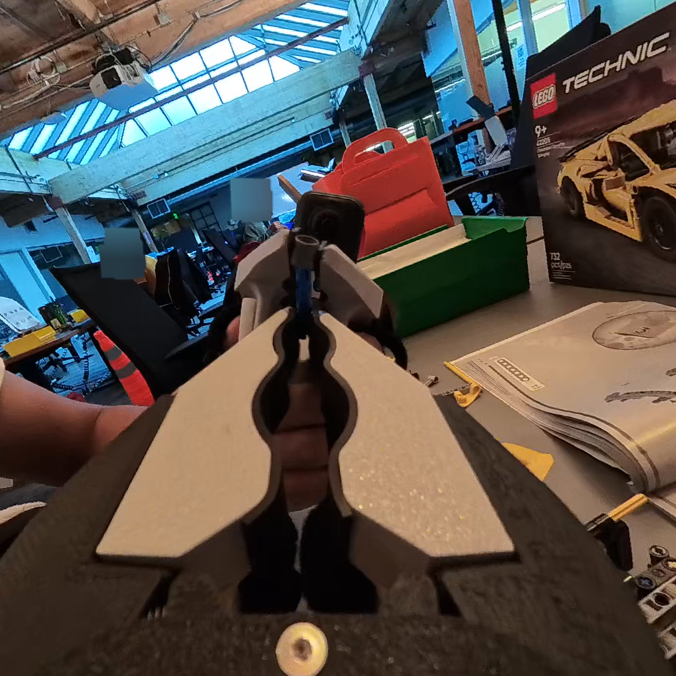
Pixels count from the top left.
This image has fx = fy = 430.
### From where this photo was taken, how far away is the worktop at pixel 571,307? Report lengths in inches. Return JSON.
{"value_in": 21.2}

### What's the range from the camera to the blue pin at pixel 302,291? Report lengths in inches. Return JSON.
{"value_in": 5.3}

### how far away is the grey bush at pixel 306,248 from the camera in this shot
Report lengths in inches. Return JSON.
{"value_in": 5.1}

### the camera and point 507,521 more than 1 inch apart? Return JSON.
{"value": true}

